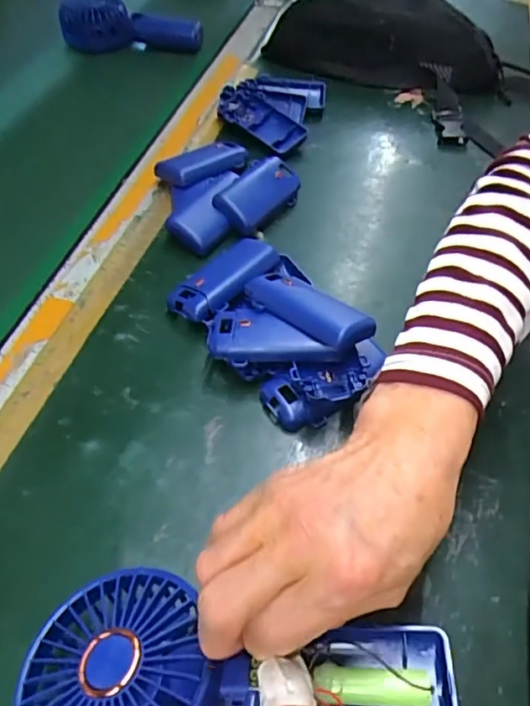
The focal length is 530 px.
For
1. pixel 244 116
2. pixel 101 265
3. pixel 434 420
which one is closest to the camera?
pixel 434 420

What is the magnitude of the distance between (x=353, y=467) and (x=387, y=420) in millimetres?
30

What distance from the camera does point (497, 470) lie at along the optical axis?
0.34 meters

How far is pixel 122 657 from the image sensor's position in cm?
22.3

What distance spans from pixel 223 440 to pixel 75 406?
10.5 centimetres

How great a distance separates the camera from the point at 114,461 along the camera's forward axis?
0.34m

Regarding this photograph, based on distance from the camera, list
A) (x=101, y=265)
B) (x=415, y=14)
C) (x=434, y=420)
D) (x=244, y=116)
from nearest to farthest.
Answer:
(x=434, y=420) → (x=101, y=265) → (x=244, y=116) → (x=415, y=14)

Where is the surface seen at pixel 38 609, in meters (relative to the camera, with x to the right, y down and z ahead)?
(-0.119, 0.135, 0.281)

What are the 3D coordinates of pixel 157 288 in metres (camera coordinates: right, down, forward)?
(-0.089, -0.053, 0.445)

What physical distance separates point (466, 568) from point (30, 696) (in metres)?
0.23

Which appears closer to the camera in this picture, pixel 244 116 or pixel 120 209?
pixel 120 209

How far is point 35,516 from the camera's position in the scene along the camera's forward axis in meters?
0.32

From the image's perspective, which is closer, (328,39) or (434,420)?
(434,420)

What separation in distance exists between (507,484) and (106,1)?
2.605ft

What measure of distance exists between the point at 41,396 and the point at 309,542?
247 millimetres

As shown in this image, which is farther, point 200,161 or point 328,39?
point 328,39

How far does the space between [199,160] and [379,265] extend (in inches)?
8.07

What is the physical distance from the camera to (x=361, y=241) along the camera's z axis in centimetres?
48.2

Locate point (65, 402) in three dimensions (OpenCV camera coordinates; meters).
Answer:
(-0.135, 0.034, 0.366)

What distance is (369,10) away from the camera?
68.2cm

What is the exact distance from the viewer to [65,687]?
0.22 meters

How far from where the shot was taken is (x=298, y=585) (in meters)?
0.19

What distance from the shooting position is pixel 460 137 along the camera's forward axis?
0.60m
